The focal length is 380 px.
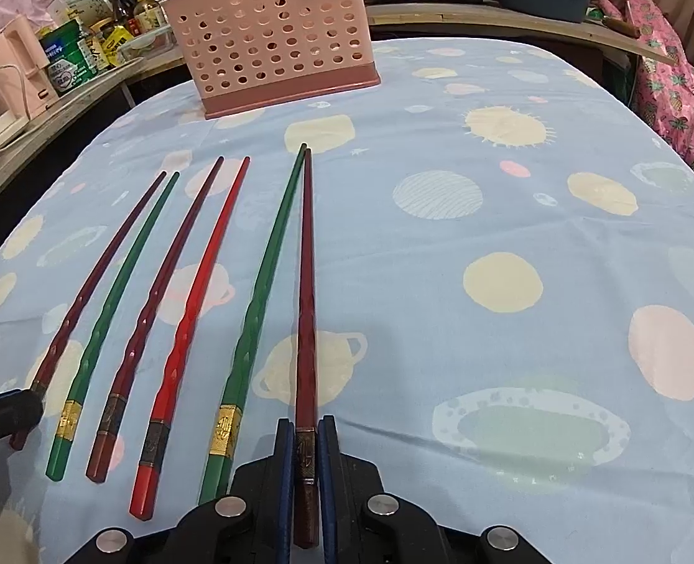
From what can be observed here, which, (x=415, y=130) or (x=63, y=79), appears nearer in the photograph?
(x=415, y=130)

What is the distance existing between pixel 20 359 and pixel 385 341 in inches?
8.78

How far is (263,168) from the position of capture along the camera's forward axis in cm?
25.7

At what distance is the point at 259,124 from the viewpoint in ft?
1.042

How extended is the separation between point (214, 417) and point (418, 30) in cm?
68.2

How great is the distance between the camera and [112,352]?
165mm

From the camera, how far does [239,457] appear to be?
0.121 meters

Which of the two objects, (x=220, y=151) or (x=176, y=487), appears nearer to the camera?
(x=176, y=487)

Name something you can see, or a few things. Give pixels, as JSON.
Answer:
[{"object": "dark metal band", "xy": [305, 454]}, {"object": "gold band", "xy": [226, 431]}]

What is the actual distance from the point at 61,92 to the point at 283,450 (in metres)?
1.056

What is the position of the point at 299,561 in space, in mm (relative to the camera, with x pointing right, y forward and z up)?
(-13, 94, -84)

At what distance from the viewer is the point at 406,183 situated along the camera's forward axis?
218 millimetres

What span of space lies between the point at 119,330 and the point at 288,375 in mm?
102

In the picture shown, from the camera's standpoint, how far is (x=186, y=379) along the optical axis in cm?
14.8

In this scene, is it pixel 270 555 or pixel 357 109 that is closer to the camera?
pixel 270 555

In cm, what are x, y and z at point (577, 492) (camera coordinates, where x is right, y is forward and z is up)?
(7.8, 9.5, -6.4)

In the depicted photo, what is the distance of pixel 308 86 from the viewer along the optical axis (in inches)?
13.77

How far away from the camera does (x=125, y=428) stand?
0.134 metres
